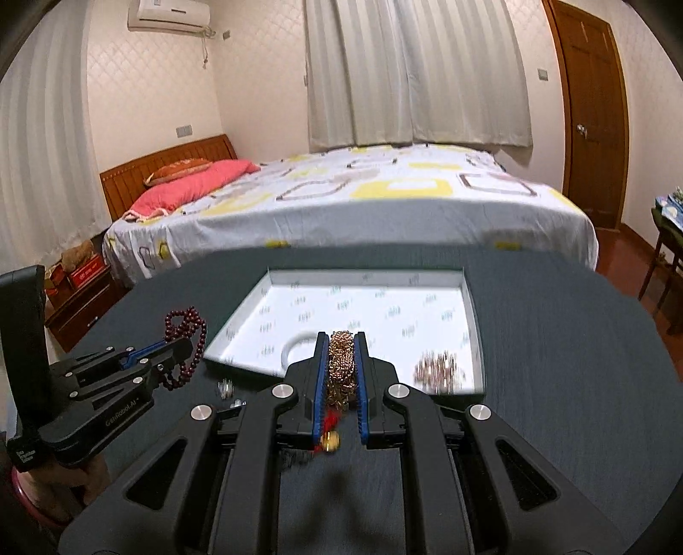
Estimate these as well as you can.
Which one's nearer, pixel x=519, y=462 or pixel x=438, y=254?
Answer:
pixel x=519, y=462
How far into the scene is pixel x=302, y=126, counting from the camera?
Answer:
187.0 cm
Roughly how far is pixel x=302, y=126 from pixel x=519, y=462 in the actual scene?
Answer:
224.7 cm
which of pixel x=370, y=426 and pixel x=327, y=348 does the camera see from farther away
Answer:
pixel x=327, y=348
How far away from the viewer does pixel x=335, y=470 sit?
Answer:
18.7 cm
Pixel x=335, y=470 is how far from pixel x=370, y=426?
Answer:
17.7 cm
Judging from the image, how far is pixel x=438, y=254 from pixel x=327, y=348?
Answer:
46.1 cm
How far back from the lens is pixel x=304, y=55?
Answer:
151.5 cm
